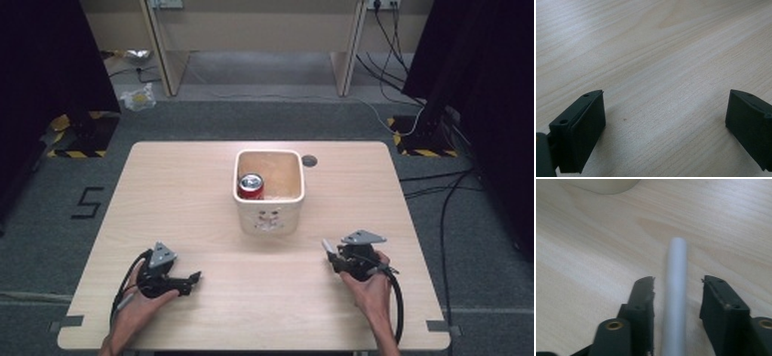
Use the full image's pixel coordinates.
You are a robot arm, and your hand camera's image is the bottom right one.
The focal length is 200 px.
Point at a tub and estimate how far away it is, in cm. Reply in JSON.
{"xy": [604, 179], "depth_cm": 15.6}
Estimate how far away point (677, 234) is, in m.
0.15
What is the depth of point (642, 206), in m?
0.16
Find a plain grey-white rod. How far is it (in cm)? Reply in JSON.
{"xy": [674, 295], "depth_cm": 12.2}
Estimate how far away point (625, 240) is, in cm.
14.6
